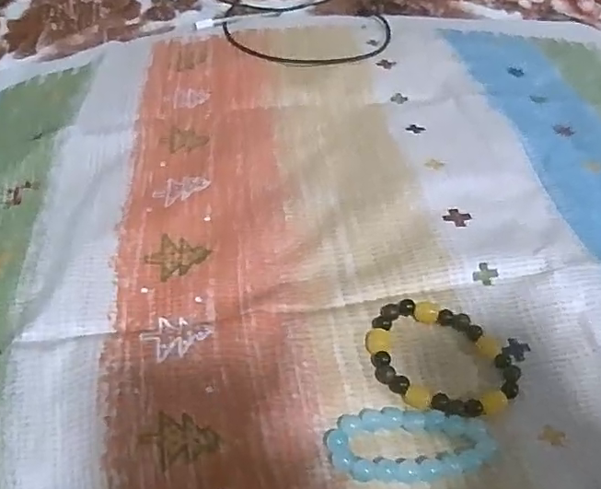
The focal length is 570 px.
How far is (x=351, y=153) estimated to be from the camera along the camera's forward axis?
443 mm

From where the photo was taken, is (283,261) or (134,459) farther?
(283,261)

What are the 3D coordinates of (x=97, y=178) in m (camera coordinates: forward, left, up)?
(0.433, 0.162, 0.059)

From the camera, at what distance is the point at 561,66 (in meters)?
0.586

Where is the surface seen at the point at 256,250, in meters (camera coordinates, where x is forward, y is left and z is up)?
(0.367, 0.028, -0.004)

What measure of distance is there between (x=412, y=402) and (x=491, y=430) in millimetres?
44

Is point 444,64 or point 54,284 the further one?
point 444,64

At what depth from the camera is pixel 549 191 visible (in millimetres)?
409

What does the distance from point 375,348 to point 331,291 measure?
49mm

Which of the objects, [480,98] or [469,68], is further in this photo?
[469,68]

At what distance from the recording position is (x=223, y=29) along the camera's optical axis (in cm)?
62.3

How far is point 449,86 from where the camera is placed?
52.6 cm

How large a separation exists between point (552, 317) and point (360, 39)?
0.401m

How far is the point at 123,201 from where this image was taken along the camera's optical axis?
408 mm

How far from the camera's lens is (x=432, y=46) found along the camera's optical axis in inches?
23.39

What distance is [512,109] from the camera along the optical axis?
50.1cm

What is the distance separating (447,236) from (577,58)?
0.402m
